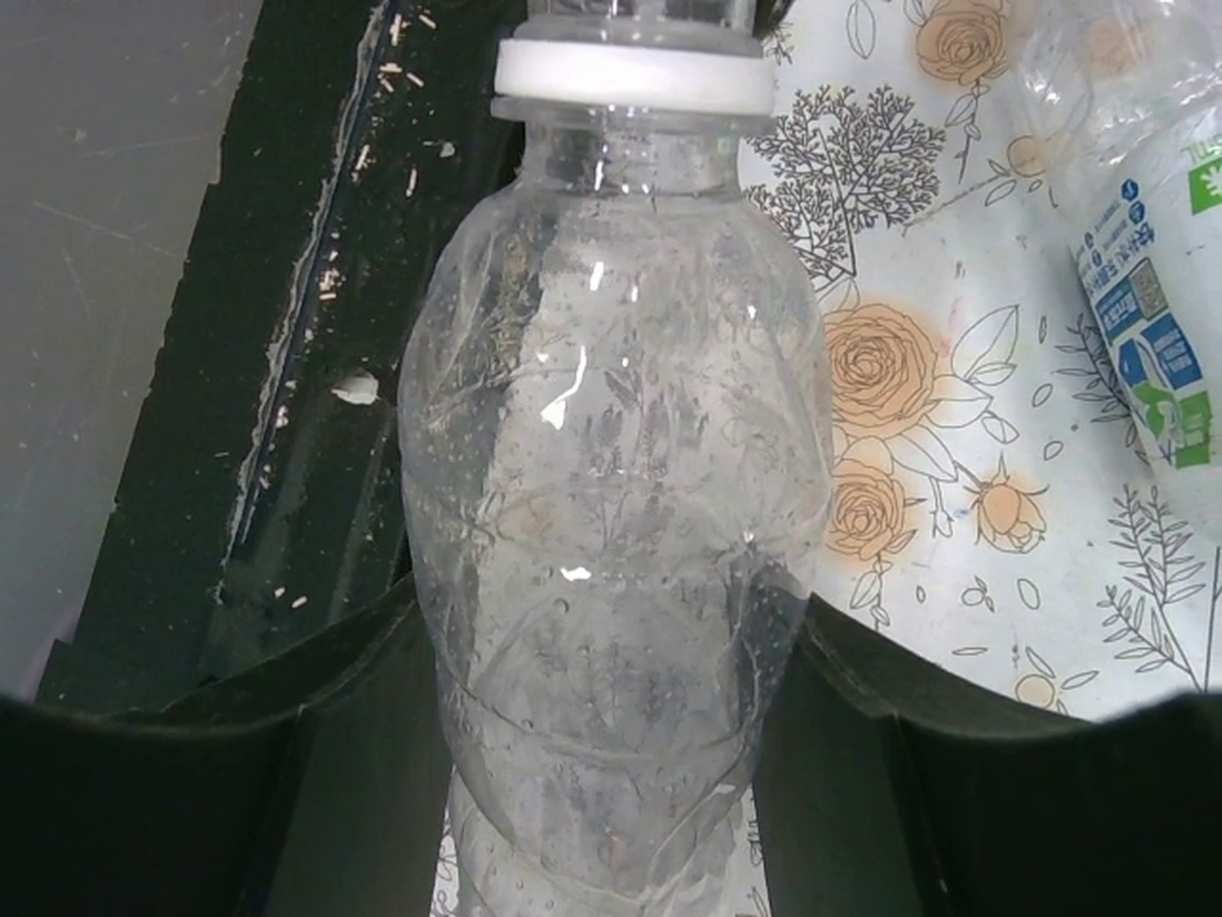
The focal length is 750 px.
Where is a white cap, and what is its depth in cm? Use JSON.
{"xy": [548, 71], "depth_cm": 7.5}
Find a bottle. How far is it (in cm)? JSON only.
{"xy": [617, 386], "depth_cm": 7.7}
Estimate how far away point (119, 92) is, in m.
0.304
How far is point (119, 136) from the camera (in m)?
0.301
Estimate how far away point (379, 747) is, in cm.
8.8
